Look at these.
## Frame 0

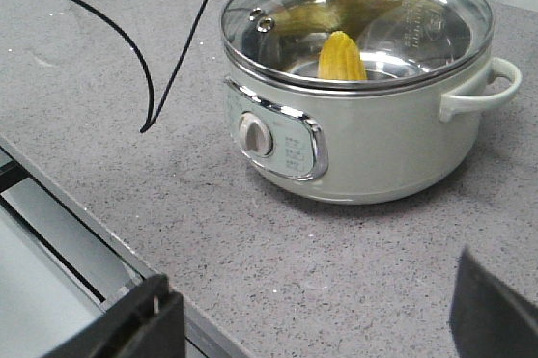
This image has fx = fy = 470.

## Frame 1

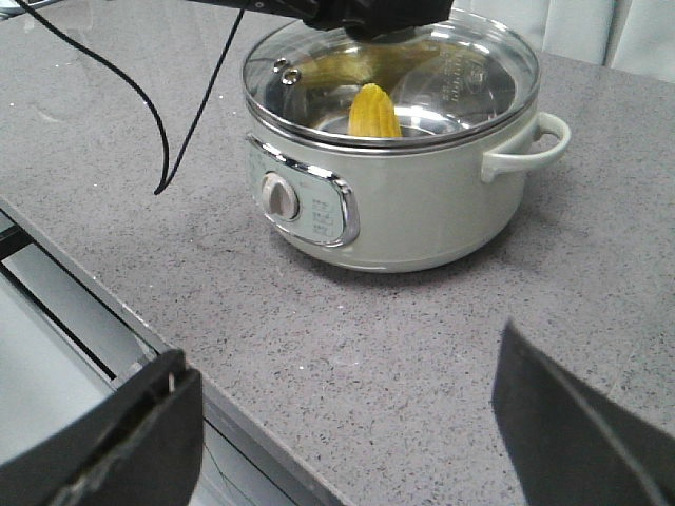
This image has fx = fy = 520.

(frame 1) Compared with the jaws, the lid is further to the right in the image.
